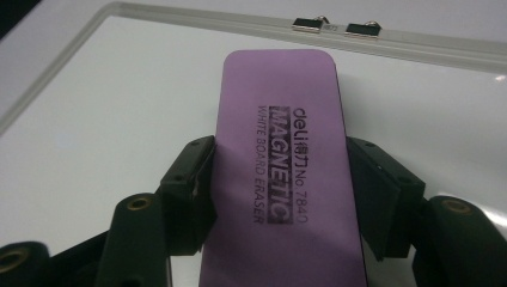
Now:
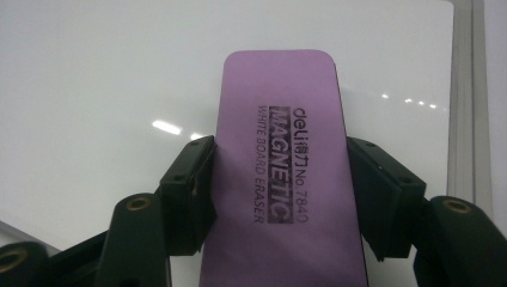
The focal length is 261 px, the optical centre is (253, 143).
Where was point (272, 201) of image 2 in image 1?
moved
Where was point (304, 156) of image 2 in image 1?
moved
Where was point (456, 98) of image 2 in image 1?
out of view
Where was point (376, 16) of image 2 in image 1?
out of view
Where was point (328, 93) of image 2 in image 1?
moved
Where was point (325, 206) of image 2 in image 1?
moved
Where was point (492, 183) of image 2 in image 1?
out of view
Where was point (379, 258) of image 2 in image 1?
on the gripper
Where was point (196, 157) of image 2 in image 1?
on the gripper
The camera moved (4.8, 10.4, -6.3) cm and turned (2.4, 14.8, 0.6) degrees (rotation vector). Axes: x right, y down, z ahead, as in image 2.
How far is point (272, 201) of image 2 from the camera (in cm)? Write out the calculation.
In image 1: it moved, so can't triangulate
Depth by eye ≈ 7.8 cm
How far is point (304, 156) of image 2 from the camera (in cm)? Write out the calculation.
In image 1: it moved, so can't triangulate
Depth by eye ≈ 8.4 cm
